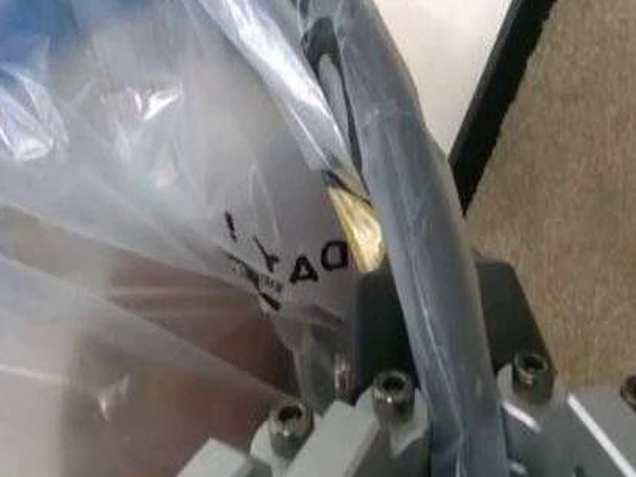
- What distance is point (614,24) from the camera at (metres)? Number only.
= 0.445
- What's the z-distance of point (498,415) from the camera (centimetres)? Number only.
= 8.7
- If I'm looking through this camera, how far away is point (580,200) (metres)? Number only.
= 0.445
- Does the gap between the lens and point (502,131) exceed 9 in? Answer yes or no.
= yes
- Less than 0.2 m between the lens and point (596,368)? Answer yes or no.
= no
